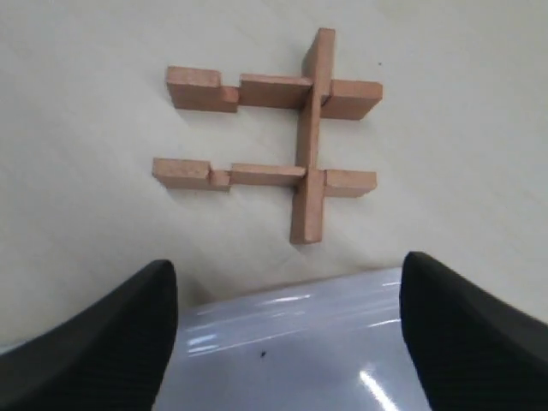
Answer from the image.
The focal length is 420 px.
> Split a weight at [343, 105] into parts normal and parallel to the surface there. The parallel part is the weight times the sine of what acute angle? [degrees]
89°
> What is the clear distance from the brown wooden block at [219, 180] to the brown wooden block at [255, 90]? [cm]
3 centimetres
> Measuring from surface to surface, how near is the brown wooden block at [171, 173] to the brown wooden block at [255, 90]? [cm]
3 centimetres
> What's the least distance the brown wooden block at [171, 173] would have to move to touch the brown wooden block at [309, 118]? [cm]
3 centimetres
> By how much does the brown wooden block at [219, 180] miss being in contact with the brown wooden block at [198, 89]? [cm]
3 centimetres
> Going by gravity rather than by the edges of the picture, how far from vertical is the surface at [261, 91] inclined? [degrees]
2°
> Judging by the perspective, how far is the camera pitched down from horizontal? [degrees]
80°
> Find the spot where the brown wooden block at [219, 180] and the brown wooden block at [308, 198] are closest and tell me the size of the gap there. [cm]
2 centimetres
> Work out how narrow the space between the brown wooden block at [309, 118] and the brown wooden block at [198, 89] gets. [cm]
2 centimetres
